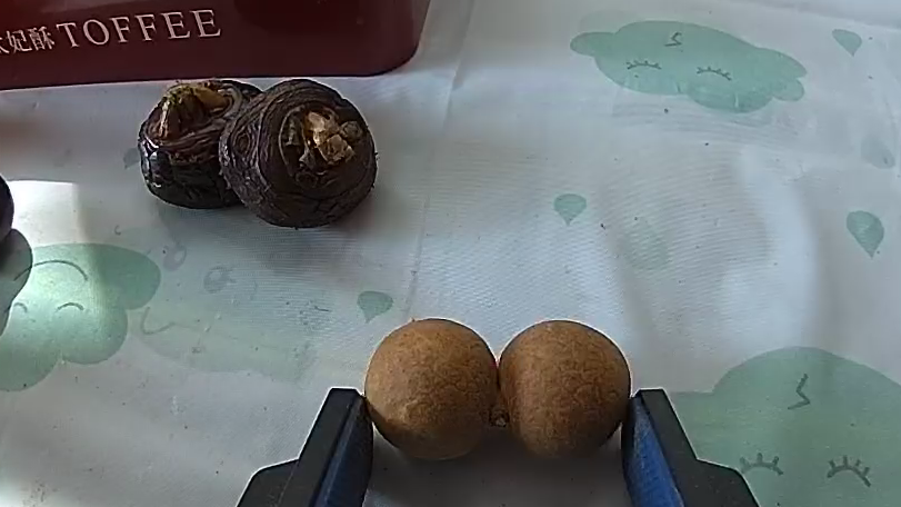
- What does the brown fruit located at (x=563, y=375) measure across?
- I'd estimate 0.022 m.
- Check which of the brown fruit located at (x=563, y=375) and the dark wrinkled fruit located at (x=298, y=155) is farther from the camera.
- The more distant is the dark wrinkled fruit.
- Planning a pinch grasp: is the dark wrinkled fruit located at (x=298, y=155) narrower than the 0.061 m finger gap? Yes or no?
- Yes.
- Tell me how far it is between the dark wrinkled fruit located at (x=298, y=155) and the brown fruit located at (x=563, y=375).
- Around 0.075 m.
